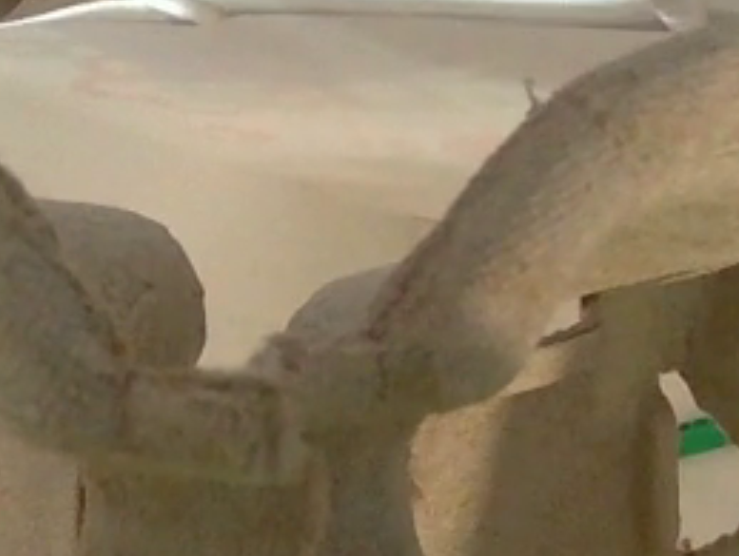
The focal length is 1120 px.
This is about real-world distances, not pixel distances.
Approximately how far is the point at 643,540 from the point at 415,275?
6.3 cm

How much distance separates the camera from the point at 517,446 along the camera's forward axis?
0.366ft

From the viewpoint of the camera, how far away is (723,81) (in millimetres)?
75

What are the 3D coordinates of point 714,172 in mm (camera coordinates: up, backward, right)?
(7, -79, 24)

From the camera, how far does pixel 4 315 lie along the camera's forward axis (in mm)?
63

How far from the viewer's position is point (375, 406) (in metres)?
0.068

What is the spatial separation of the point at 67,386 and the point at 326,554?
0.019 metres

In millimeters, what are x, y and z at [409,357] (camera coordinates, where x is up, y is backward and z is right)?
(-5, -69, 2)

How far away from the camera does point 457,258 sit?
0.233 ft

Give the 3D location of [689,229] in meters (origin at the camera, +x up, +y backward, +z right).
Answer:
(0.004, -0.085, 0.023)

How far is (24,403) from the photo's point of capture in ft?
0.209

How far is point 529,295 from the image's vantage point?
0.235 feet

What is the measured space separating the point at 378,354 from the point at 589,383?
0.168 ft

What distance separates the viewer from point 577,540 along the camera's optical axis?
0.385 ft

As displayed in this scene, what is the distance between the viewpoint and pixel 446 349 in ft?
0.227
